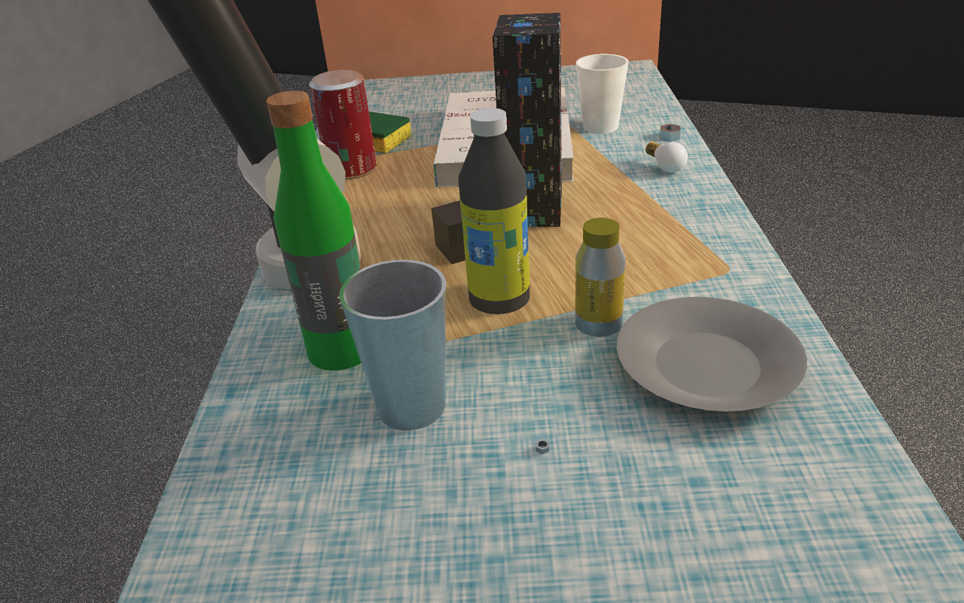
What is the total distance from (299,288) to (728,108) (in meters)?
2.866

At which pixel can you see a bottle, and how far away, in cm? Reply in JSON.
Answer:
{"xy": [599, 279], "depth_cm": 64.2}

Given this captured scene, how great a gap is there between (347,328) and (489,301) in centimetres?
13.8

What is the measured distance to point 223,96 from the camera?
65.8 cm

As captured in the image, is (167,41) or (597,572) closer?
(597,572)

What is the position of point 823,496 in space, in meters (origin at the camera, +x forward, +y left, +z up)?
(0.516, -0.230, -0.131)

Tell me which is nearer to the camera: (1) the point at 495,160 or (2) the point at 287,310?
(1) the point at 495,160

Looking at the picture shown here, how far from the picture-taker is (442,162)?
925mm

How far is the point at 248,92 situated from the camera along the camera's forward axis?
25.95 inches

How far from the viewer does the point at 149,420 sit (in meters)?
1.785

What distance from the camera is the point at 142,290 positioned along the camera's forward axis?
2.258 meters

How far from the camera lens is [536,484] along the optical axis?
541 mm

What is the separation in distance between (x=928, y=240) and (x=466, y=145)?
179.8 cm

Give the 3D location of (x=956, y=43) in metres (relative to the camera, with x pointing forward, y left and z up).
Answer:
(2.771, -1.714, 0.933)

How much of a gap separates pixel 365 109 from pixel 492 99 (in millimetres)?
222

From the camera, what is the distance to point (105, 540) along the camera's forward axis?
1.503 m

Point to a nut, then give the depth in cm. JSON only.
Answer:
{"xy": [669, 133], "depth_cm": 100.2}

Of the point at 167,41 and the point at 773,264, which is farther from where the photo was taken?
the point at 167,41

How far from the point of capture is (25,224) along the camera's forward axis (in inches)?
105.07
